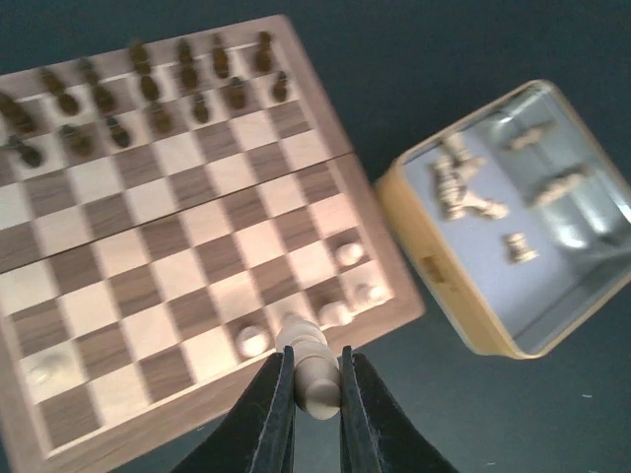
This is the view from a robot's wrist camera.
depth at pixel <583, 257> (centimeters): 36.8
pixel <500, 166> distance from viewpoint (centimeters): 37.3
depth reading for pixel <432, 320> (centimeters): 32.7
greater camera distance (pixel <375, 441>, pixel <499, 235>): pixel <499, 235>
